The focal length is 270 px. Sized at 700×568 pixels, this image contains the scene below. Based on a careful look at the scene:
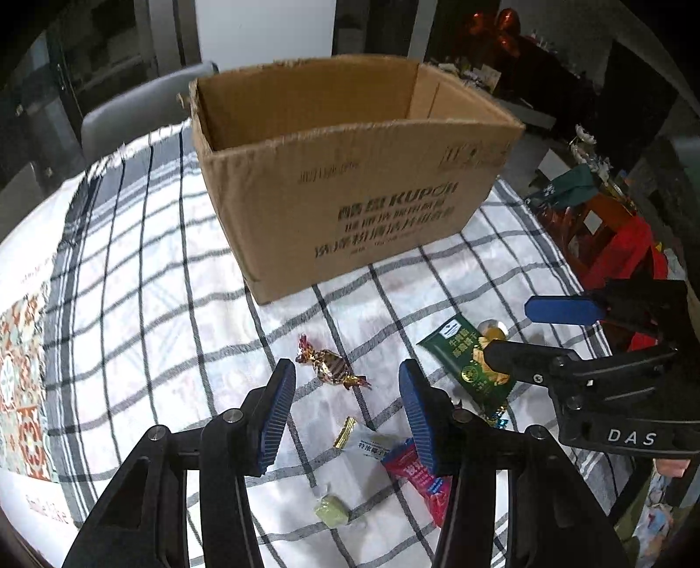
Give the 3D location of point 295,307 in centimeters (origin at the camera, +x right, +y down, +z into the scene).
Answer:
(-4.4, 0.9, 22.8)

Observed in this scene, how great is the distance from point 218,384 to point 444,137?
0.239 meters

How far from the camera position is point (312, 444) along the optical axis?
0.587ft

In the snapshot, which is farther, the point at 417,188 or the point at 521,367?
the point at 417,188

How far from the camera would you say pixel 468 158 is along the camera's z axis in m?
0.160

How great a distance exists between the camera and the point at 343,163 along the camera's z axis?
12.4cm

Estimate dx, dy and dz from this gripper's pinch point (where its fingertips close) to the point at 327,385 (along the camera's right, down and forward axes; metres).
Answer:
(-0.015, 0.034, 0.070)

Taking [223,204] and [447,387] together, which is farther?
[447,387]

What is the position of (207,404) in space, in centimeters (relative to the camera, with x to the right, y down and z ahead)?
(-11.1, 8.6, 18.3)

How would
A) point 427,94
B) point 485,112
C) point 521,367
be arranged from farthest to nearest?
point 427,94 → point 485,112 → point 521,367

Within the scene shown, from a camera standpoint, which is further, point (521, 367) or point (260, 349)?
point (260, 349)

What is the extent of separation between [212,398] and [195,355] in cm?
4.0

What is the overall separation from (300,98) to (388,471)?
33.1 cm

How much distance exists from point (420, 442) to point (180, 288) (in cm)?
24.4

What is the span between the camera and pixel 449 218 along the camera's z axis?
0.777ft

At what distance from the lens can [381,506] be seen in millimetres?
159

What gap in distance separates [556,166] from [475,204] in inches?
74.37

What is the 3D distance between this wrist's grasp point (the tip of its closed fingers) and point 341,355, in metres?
0.083

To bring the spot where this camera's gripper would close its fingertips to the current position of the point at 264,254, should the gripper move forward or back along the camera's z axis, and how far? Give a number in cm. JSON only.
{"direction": "forward", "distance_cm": 3.1}

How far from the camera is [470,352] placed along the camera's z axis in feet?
0.668

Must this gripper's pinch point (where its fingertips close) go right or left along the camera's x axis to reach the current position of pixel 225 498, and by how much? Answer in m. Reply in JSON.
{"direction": "left", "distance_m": 0.029}

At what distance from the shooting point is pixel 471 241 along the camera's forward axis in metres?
0.282

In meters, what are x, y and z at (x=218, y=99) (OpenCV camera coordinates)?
(-0.109, -0.168, 0.162)

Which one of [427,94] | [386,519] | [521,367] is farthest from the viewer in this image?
[427,94]

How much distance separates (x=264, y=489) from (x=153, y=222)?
12.29 inches

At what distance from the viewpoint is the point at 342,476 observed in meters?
0.169

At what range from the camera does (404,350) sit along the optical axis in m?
0.219
